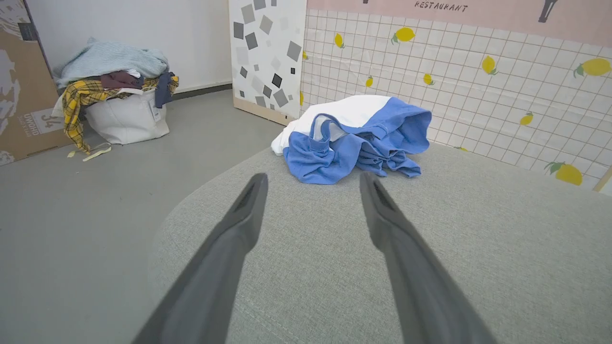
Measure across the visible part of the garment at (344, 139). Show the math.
Physical size ≈ 28.1 cm
Opposite edges: (271, 146), (426, 132)
Size in the image = √((426 - 271)² + (146 - 132)²) = 156 px
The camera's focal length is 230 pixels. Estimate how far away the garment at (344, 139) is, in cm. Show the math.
Distance = focal length · physical size / size in the image = 230 · 28.1 / 156 = 41.4 cm
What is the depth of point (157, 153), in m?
1.078
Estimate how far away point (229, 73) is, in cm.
188.9
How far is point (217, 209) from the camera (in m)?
0.324
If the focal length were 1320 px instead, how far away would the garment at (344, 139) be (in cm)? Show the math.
Distance = focal length · physical size / size in the image = 1320 · 28.1 / 156 = 237.8 cm
